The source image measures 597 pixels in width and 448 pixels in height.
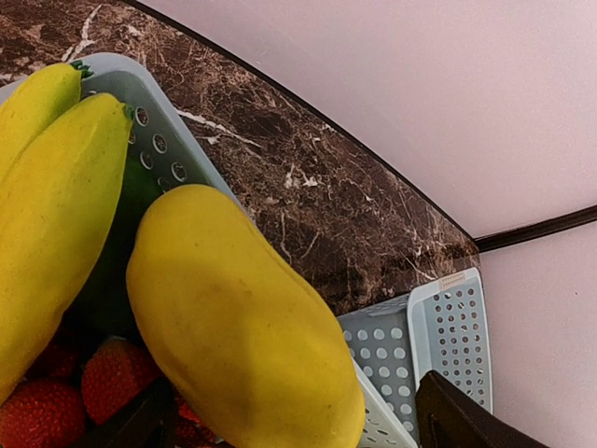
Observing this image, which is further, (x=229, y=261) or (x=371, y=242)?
(x=371, y=242)

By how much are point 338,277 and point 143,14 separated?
0.291m

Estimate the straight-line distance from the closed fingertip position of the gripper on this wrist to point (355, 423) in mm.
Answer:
24

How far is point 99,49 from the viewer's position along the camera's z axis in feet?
0.582

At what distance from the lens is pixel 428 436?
7.8cm

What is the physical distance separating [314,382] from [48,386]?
9.2cm

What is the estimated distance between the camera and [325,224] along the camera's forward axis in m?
0.294

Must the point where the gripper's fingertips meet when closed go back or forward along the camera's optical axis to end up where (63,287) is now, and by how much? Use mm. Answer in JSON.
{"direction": "back", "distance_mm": 29}

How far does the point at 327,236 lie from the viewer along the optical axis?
29.2cm

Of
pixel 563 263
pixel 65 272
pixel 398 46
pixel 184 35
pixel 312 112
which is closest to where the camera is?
pixel 65 272

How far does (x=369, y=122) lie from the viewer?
0.381m

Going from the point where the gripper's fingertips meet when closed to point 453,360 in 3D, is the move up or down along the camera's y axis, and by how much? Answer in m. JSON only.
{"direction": "down", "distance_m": 0.119}

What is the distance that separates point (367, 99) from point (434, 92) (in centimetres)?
8.1

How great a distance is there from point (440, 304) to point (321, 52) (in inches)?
12.84

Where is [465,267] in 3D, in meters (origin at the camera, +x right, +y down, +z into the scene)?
(0.344, 0.082, 0.563)

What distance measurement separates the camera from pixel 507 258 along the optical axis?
2.246ft

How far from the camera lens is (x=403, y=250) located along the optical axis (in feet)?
1.277

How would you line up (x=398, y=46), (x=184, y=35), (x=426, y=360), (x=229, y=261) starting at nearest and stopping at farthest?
(x=229, y=261), (x=184, y=35), (x=398, y=46), (x=426, y=360)

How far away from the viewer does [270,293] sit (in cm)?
8.4

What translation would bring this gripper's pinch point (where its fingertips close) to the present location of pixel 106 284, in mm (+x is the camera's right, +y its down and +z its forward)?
(-69, -33, 9)

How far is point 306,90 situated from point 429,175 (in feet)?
0.855

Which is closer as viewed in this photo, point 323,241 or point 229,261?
point 229,261

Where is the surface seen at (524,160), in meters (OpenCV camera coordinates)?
(0.378, -0.106, 0.413)

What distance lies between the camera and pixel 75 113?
0.196ft

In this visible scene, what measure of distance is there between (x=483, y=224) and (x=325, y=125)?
524 millimetres

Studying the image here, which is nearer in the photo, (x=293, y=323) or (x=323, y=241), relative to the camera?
(x=293, y=323)

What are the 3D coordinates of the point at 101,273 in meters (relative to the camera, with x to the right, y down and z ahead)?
(-0.067, 0.017, 0.100)
